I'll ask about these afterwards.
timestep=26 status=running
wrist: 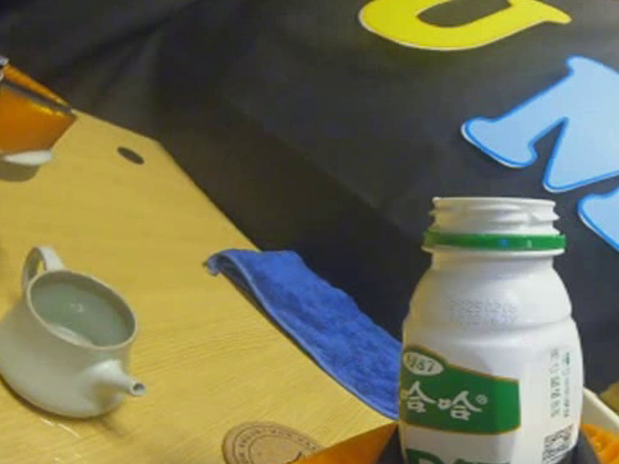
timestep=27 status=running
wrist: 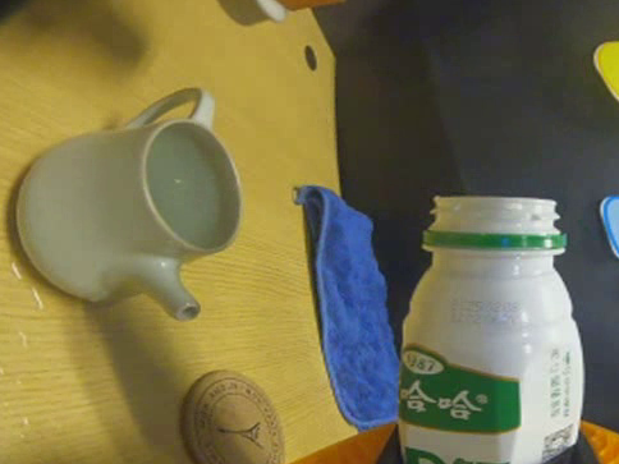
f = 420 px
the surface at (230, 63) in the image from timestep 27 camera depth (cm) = 37.2
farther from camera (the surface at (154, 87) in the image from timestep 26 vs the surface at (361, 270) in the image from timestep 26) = surface at (154, 87) in the image from timestep 26
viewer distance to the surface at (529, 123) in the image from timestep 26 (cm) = 52.0
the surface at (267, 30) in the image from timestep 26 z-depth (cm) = 72.0
